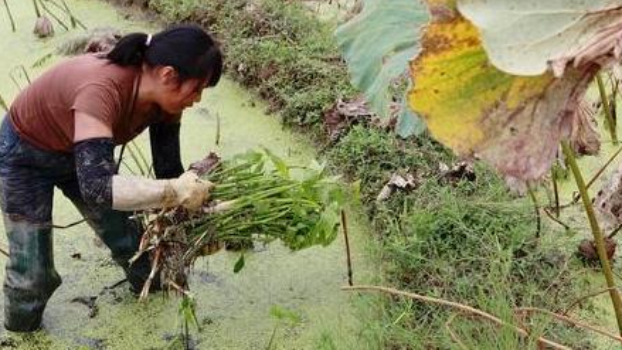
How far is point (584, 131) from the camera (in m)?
2.248
